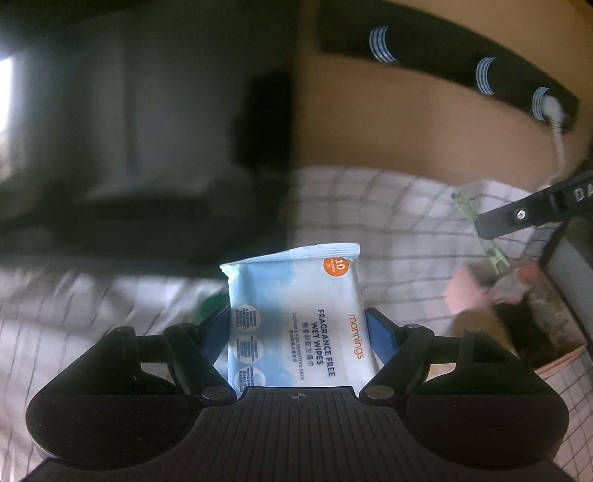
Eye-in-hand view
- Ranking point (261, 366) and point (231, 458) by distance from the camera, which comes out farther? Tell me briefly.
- Out of point (261, 366) and point (231, 458), the one further from the camera is point (261, 366).
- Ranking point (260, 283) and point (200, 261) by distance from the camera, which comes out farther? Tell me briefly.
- Out of point (260, 283) and point (200, 261), the one further from the camera is point (200, 261).
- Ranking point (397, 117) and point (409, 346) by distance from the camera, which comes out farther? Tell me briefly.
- Out of point (397, 117) and point (409, 346), the one further from the camera is point (397, 117).
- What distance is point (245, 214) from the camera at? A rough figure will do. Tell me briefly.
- Along the camera's viewing axis, point (245, 214) is 244 millimeters out.
